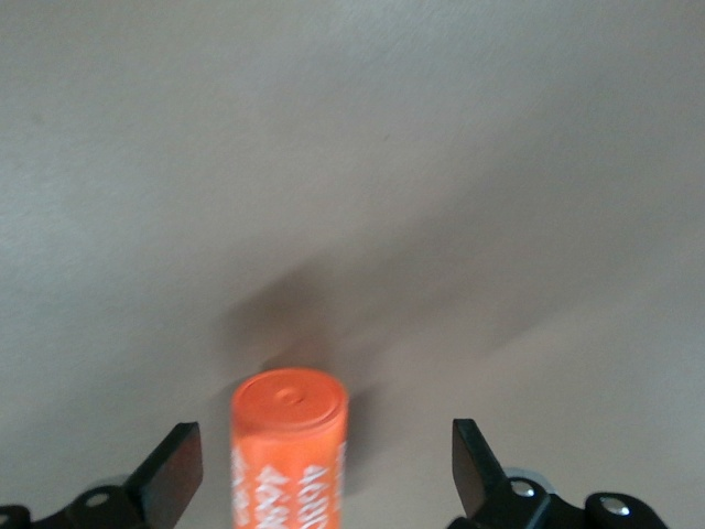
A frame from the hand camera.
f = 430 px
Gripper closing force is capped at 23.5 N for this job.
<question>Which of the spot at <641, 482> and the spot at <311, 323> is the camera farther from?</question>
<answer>The spot at <641, 482>.</answer>
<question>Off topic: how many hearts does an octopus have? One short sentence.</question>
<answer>An octopus has three hearts.</answer>
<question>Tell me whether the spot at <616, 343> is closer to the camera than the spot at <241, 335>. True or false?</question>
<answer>False.</answer>
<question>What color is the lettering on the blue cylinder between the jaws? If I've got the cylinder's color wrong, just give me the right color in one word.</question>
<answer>Orange</answer>
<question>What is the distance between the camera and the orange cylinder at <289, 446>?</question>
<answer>About 15.7cm.</answer>
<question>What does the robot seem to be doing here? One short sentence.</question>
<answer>It seems to be lining up its open gripper to grasp the upright cylinder.</answer>
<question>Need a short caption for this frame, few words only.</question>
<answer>Gripper jaws around a small upright tube</answer>
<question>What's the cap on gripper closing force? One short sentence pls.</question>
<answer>The gripper closing force is capped at 23.5 N.</answer>
